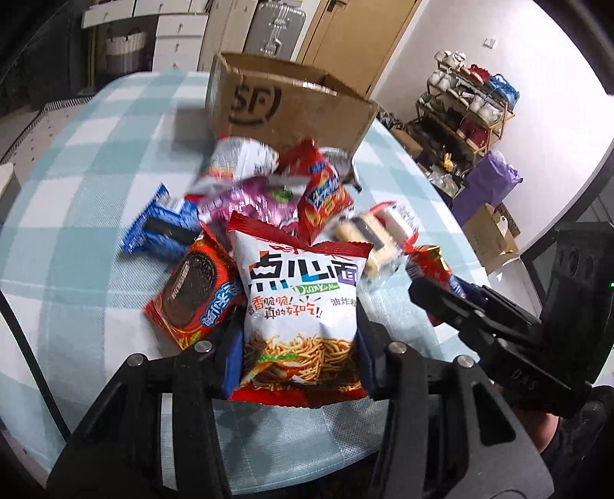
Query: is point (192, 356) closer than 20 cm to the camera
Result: Yes.
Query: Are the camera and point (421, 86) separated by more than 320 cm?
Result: No.
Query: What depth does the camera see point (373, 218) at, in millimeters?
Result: Somewhere near 286 mm.
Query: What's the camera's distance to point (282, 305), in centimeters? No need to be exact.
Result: 9 cm, roughly.
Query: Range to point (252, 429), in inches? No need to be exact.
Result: It's 5 in away.
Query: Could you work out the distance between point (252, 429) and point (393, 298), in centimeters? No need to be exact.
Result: Around 20 cm, point to point.
